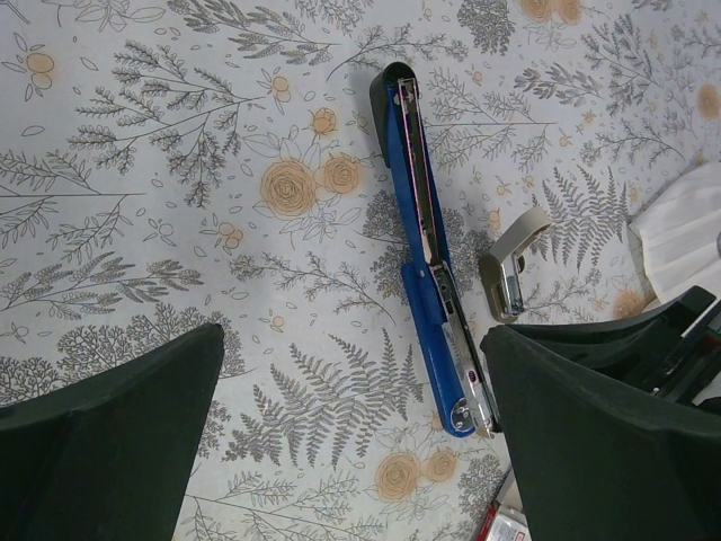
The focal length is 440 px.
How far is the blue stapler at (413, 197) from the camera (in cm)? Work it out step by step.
Actual size ~ 28.2 cm
Edges: (383, 71), (471, 431)
Size in the image = sqrt((471 - 383)**2 + (431 - 71)**2) = 371 px
Depth = focal length * actual size / size in the image = 440 * 28.2 / 371 = 33.4 cm
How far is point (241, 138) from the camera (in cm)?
29.1
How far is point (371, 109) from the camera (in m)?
0.328
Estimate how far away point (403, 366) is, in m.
0.345
